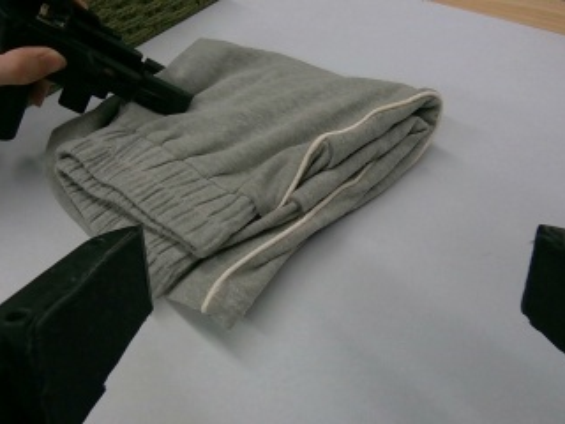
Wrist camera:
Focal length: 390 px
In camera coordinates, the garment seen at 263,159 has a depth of 23.8 centimeters.
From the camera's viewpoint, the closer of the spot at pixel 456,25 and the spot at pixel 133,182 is the spot at pixel 133,182.
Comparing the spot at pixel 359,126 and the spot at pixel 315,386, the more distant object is the spot at pixel 359,126.
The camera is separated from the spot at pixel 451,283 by 19.2 centimeters.
